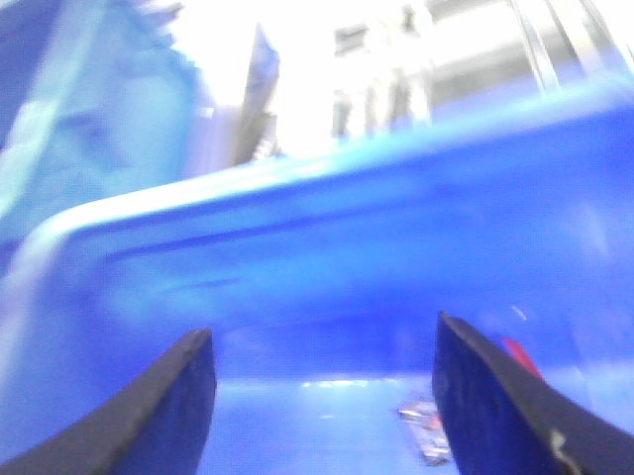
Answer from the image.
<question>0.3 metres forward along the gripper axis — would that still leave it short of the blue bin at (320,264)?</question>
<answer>No</answer>
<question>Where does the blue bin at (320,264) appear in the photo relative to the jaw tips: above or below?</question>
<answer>Above</answer>
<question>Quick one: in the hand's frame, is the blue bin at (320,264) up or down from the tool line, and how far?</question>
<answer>0.036 metres down</answer>
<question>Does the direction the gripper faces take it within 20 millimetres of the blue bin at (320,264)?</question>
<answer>No</answer>
